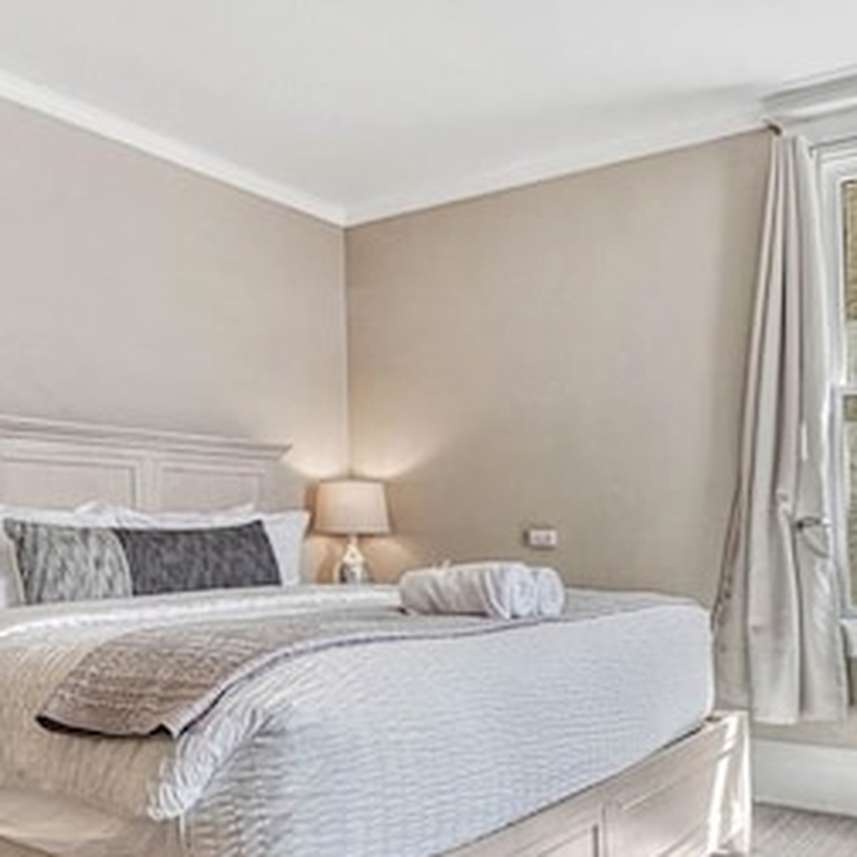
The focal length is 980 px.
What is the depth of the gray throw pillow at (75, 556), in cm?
291.6
